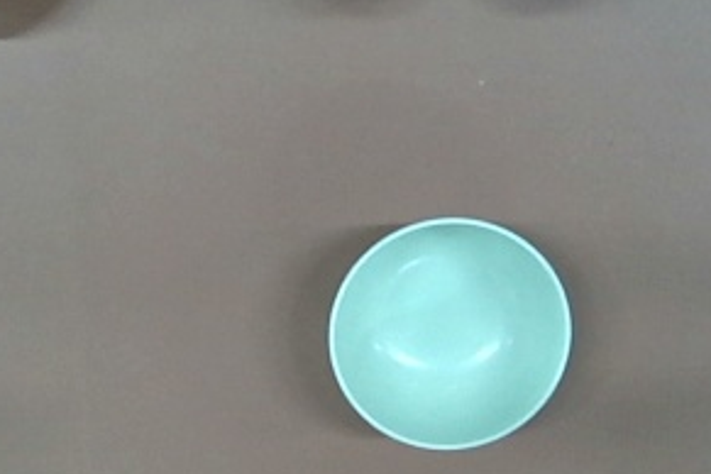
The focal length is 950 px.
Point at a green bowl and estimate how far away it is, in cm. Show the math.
Pixel: (453, 311)
Endpoints: (331, 333), (570, 333)
Size in pixels = 570 - 331 = 239 px
Real size ~ 13.7 cm
Distance = focal length * real size / size in pixels = 950 * 13.7 / 239 = 54.5 cm
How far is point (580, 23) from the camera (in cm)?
53.7
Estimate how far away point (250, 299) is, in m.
0.578
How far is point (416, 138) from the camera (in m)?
0.554
